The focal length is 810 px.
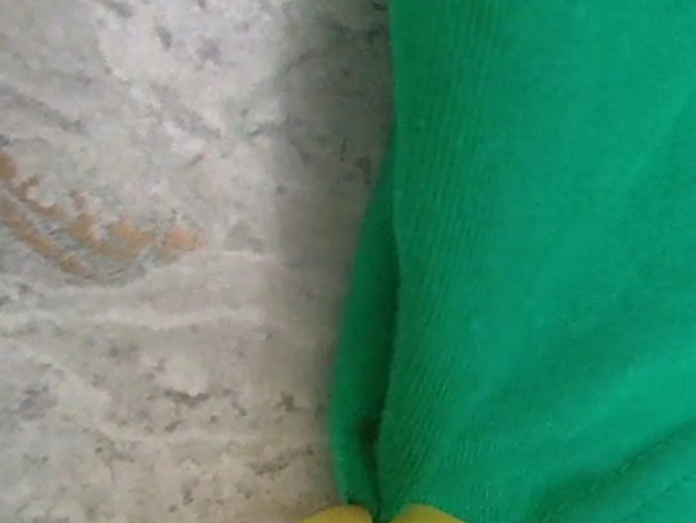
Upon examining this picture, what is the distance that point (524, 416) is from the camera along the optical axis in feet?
0.333

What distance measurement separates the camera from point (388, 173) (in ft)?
0.284

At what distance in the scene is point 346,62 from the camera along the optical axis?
0.082m

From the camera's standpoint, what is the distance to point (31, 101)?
0.069 meters

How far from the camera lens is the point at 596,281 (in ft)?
0.338

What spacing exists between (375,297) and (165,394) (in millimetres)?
24

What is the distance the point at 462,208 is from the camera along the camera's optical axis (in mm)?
89

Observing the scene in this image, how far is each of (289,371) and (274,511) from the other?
0.017m

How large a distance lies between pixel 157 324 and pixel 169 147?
1.7 centimetres

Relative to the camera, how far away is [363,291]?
0.088 meters

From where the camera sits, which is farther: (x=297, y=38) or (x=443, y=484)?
(x=443, y=484)

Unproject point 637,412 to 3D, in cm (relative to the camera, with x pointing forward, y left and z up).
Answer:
(11.2, -4.0, -2.1)

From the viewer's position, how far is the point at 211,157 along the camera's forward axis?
0.078 m

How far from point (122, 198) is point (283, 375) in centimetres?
2.6

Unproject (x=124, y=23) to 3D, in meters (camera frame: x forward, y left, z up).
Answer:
(0.071, 0.020, 0.021)

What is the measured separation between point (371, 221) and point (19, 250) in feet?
0.116

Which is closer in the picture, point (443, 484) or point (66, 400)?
point (66, 400)

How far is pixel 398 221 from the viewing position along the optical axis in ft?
0.281

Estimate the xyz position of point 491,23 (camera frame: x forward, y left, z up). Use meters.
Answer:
(0.085, -0.015, 0.025)

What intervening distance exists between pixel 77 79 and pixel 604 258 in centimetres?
6.7
